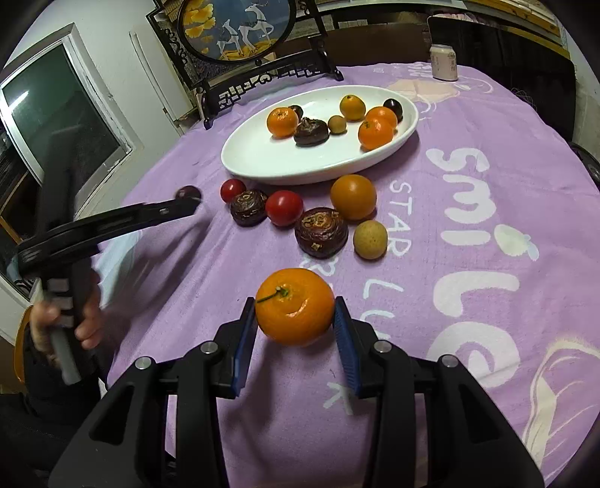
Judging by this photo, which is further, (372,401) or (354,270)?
(354,270)

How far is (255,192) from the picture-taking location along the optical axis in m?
0.216

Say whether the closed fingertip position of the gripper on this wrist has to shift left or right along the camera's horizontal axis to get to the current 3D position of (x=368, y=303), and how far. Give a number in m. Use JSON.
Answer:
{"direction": "right", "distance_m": 0.044}

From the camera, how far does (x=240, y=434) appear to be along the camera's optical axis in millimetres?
102

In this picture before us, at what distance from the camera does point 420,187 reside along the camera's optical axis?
18.0 cm

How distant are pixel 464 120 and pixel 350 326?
1.058 ft

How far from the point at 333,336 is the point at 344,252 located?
2.44 inches

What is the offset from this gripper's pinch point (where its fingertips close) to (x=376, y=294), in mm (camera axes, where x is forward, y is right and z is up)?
(10, 50, 5)

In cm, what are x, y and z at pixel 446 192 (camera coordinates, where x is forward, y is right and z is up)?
(16.7, 13.0, 4.6)

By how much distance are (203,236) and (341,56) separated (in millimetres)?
1221

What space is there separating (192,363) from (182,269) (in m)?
0.164

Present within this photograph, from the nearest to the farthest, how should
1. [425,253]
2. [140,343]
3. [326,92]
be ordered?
[425,253], [140,343], [326,92]

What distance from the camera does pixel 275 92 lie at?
21.81 inches

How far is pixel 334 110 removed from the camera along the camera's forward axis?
1.030ft

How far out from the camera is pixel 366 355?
7.2cm

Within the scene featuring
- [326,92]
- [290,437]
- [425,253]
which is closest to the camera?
[290,437]

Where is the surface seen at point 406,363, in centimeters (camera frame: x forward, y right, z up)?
(6.4, 3.7, -4.0)

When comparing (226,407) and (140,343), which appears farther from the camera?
(140,343)

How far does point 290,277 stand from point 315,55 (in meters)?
0.648

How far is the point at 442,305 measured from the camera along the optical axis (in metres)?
0.118

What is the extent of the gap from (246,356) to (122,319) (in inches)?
8.14

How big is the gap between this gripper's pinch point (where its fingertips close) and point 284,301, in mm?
33

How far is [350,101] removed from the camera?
0.827ft

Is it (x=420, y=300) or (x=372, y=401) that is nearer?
(x=372, y=401)

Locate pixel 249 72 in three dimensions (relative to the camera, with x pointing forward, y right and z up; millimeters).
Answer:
(486, -129, 465)

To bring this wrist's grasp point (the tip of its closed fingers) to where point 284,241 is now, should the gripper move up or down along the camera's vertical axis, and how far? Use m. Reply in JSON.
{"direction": "up", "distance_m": 0.039}

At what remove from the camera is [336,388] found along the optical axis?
4.31 inches
